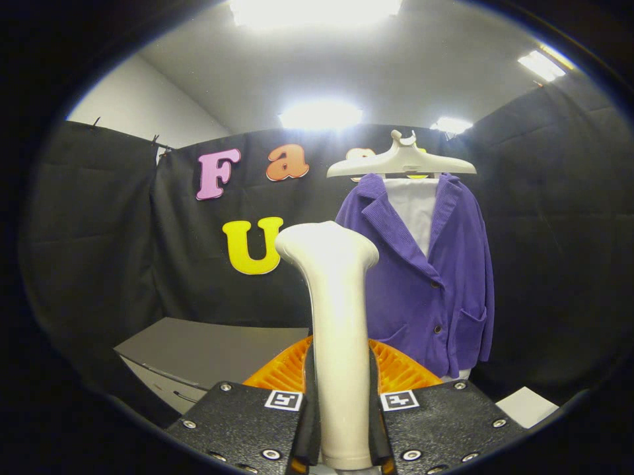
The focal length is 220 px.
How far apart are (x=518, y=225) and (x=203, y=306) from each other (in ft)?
4.921

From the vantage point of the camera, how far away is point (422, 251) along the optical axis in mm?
405

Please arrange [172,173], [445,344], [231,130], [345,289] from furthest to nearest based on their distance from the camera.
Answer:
[231,130] → [172,173] → [445,344] → [345,289]

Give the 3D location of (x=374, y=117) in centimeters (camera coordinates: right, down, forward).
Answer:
(78.0, -205.7, 266.8)

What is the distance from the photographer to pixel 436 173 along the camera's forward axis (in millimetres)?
424

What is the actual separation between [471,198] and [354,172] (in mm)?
282

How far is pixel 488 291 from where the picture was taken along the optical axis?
1.218 ft

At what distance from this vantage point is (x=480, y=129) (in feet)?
2.443

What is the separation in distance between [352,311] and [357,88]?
2789 millimetres

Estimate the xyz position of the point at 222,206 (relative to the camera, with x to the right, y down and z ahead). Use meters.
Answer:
(-0.487, -0.182, 1.026)

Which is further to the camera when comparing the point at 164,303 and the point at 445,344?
the point at 164,303

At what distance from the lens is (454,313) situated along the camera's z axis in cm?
36.9

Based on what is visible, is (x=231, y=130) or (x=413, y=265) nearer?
(x=413, y=265)

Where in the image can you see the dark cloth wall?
[573,218]

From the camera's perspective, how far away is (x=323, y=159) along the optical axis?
107.1 cm

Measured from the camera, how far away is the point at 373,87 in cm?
188.2

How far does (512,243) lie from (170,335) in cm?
127.6

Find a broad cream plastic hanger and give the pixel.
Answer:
(401, 161)

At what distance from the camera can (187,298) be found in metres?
0.921
